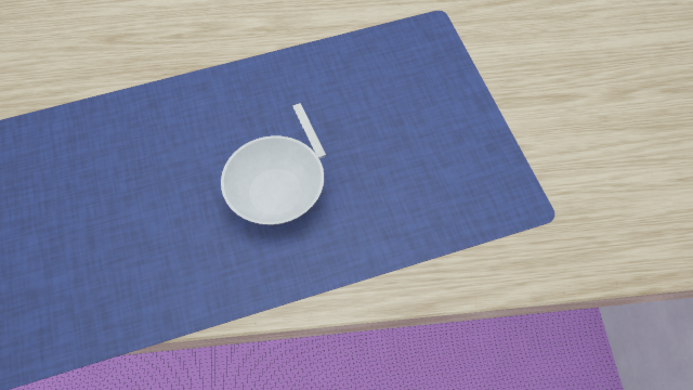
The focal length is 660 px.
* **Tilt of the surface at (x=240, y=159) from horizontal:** 59°
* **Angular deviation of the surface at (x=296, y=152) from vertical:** 32°
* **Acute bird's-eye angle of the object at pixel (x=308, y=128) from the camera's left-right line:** 67°
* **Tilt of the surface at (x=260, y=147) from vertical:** 30°
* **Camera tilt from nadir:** 30°
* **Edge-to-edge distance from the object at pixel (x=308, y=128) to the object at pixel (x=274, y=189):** 22 mm
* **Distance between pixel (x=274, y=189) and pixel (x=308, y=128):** 89 mm
